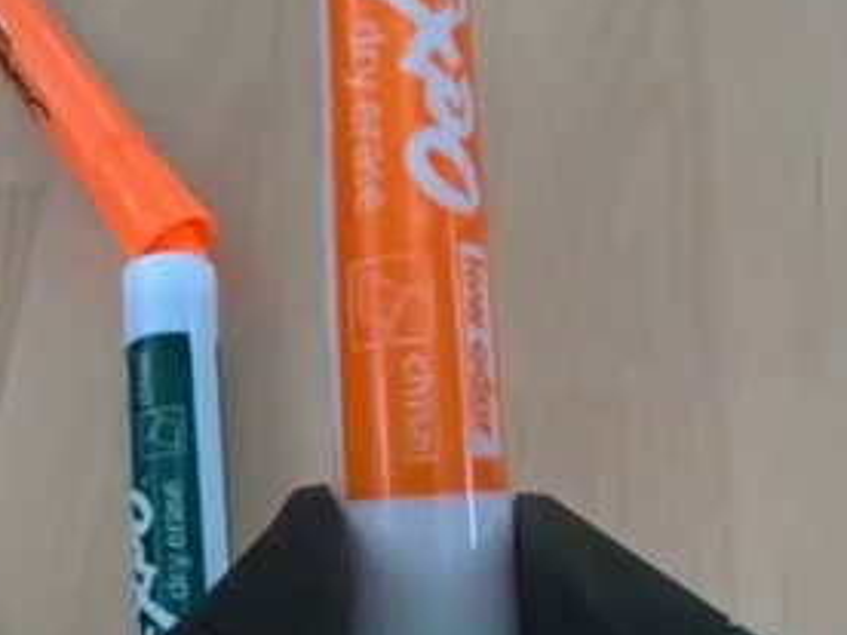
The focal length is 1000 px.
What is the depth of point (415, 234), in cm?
9.9
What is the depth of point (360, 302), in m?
0.10
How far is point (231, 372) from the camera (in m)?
0.20
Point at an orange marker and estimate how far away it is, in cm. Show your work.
Location: (425, 477)
Edges: (331, 267), (490, 258)
Apparent size = sqrt((490 - 331)^2 + (267 - 258)^2) = 159 px
Actual size: about 1.6 cm
Depth = focal length * actual size / apparent size = 1000 * 1.6 / 159 = 10.1 cm
